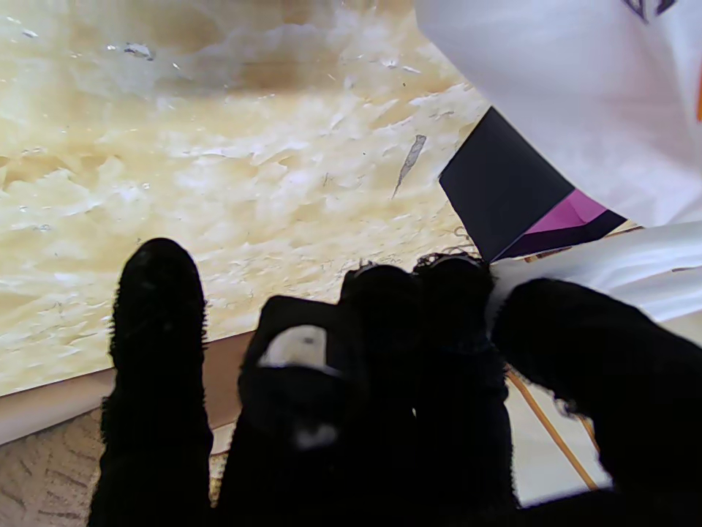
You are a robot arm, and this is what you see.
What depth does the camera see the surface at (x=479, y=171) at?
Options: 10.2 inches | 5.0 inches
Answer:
10.2 inches
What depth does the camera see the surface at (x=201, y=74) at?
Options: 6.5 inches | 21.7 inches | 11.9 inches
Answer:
6.5 inches
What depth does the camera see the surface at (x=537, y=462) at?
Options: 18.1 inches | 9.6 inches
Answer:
18.1 inches
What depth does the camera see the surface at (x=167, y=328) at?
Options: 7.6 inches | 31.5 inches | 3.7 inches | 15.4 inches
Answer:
3.7 inches
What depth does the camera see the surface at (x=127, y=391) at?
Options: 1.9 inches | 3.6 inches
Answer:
3.6 inches
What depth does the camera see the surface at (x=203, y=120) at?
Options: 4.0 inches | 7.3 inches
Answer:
7.3 inches
